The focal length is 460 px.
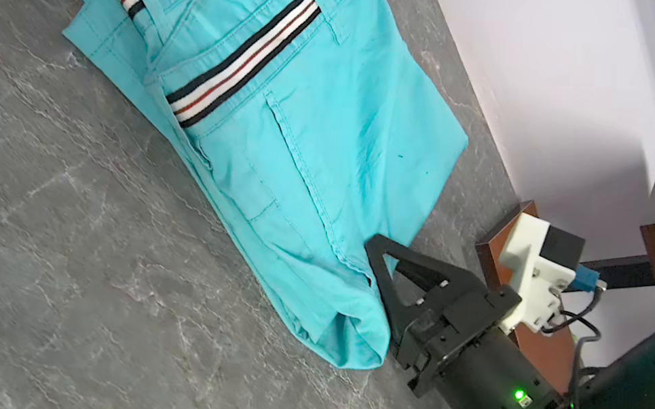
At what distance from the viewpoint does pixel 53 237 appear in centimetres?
21.3

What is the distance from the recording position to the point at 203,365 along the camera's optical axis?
258 mm

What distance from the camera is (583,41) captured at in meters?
0.537

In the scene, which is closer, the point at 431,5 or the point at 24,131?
the point at 24,131

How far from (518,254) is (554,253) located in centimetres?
2.1

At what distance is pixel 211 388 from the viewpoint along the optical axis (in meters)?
0.259

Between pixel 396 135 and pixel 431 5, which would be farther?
pixel 431 5

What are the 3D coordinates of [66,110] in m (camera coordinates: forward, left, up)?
(0.230, 0.139, 0.046)

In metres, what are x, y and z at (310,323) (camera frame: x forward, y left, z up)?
(0.299, 0.012, -0.075)

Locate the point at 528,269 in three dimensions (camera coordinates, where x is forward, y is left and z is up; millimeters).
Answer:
(326, -134, -43)

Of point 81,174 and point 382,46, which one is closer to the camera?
point 81,174

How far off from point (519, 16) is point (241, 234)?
429 mm

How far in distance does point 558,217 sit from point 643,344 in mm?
429

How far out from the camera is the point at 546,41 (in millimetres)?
551

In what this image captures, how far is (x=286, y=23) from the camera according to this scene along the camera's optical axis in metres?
0.309

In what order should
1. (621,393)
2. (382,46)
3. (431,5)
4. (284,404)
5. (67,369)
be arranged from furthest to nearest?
1. (431,5)
2. (382,46)
3. (284,404)
4. (621,393)
5. (67,369)

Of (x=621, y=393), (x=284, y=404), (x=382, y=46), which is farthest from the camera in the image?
(x=382, y=46)

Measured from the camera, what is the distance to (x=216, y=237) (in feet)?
0.928

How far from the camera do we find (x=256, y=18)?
0.962 ft

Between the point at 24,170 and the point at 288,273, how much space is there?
15.7cm

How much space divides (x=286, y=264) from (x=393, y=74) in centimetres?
17.9

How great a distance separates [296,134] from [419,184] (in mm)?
134

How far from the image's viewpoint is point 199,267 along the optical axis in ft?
0.885
